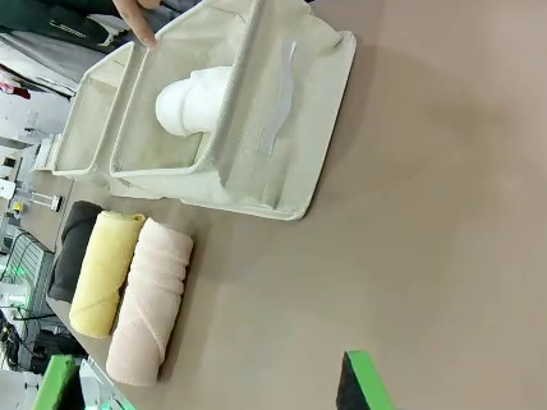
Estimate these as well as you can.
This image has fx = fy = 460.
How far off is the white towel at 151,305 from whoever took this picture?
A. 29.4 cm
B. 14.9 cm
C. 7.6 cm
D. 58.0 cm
D

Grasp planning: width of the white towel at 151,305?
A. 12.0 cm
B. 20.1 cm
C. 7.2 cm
C

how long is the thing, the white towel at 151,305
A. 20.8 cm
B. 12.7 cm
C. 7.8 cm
A

